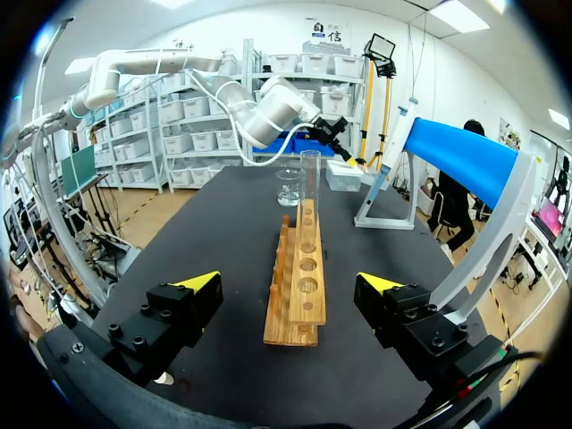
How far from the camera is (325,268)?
317 mm

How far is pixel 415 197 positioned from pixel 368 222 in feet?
0.431

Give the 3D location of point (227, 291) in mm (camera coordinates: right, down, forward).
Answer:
(-99, 131, 268)

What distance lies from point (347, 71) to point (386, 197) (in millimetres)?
1549

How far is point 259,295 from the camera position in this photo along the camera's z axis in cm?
26.7

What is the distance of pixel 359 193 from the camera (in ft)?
1.901

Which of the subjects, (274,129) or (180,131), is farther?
(180,131)

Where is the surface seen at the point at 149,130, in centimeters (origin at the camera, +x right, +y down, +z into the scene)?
(-181.4, -102.7, 178.6)

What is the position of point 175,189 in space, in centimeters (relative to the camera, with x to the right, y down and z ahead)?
(-161.0, -27.3, 231.0)

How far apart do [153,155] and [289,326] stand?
270.9 centimetres

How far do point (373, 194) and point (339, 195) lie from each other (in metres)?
0.196

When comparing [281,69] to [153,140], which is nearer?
[281,69]

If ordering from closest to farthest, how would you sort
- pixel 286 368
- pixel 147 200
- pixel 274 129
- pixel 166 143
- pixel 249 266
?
pixel 286 368 → pixel 249 266 → pixel 274 129 → pixel 166 143 → pixel 147 200

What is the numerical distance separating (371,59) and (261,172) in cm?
155.5

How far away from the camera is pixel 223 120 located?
2.196 meters

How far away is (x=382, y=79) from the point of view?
1.746m

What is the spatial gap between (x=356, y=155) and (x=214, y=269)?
1981 millimetres

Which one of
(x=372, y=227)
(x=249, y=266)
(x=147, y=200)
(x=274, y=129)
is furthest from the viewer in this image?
(x=147, y=200)

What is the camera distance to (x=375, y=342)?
188 mm

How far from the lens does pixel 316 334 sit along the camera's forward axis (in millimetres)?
198

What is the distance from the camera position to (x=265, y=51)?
1.715m

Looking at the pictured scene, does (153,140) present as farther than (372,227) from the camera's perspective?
Yes

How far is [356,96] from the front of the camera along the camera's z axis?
1736 mm
